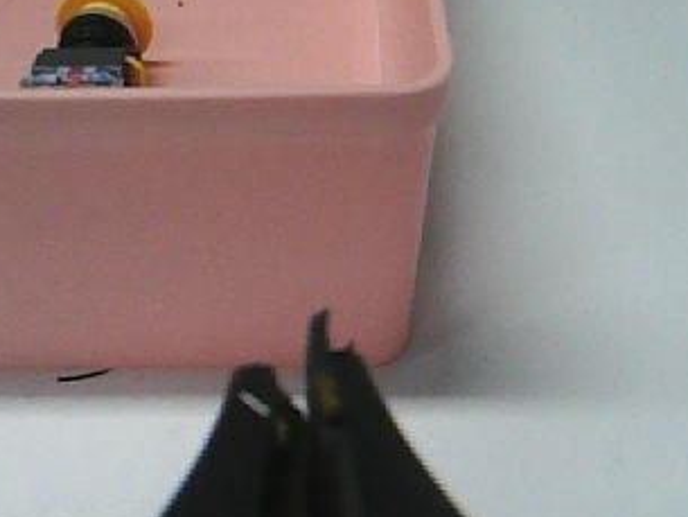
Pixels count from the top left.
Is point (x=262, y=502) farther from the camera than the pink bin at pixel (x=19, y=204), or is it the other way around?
the pink bin at pixel (x=19, y=204)
